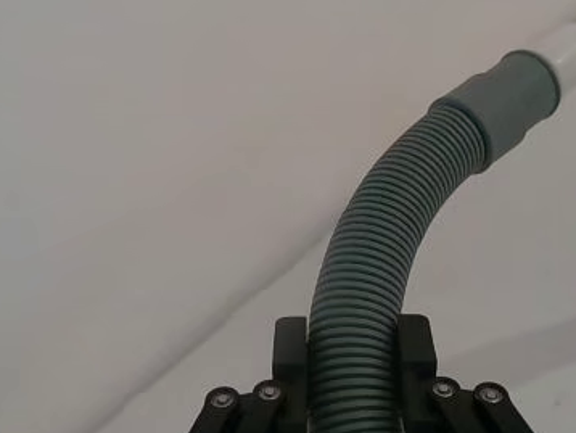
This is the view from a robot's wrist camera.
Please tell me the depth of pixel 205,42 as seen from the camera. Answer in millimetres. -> 308 mm
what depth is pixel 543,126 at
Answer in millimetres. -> 439 mm
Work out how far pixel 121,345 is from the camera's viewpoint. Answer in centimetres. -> 33.1 cm
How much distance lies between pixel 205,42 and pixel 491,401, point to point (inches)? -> 9.0 in
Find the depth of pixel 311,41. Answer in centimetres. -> 34.9 cm
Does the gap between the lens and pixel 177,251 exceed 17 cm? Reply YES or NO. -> YES
